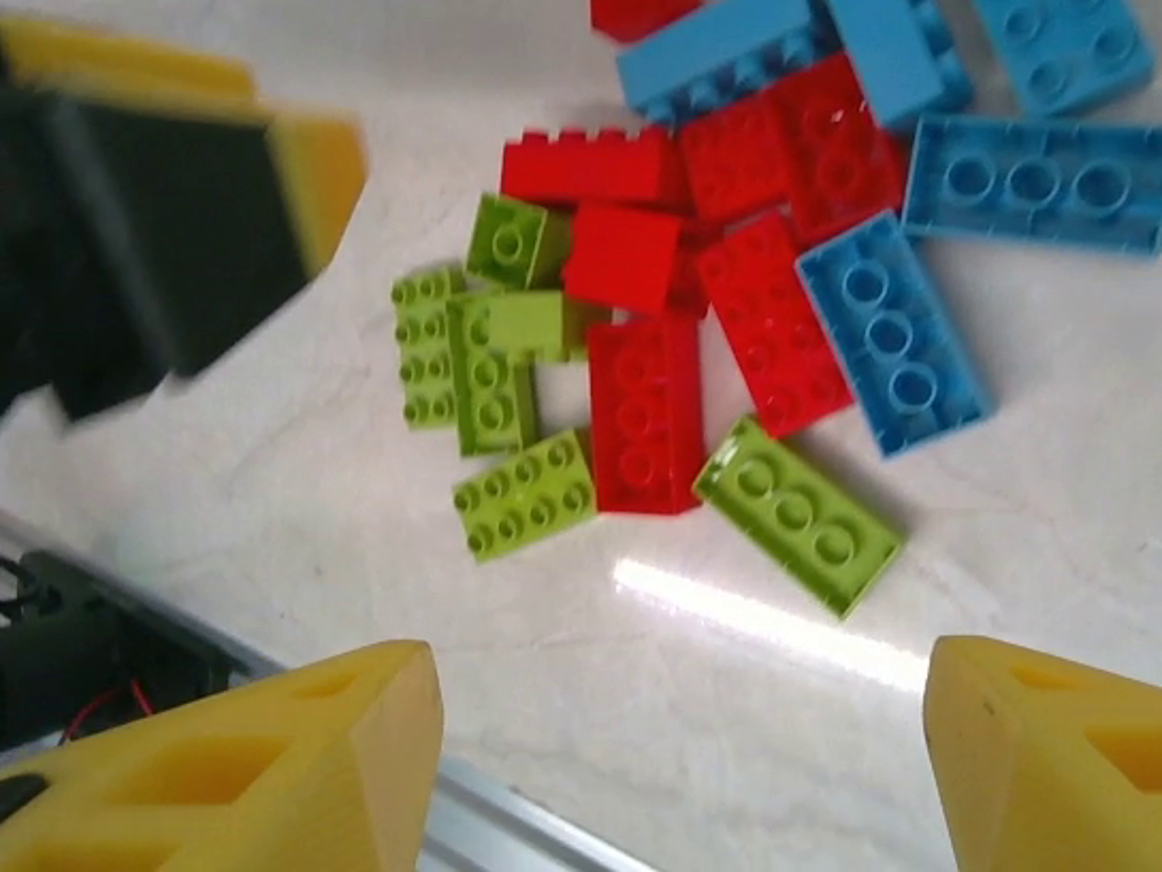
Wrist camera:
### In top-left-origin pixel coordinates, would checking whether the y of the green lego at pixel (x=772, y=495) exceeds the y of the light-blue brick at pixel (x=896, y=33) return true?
yes

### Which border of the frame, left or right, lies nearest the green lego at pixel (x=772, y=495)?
right

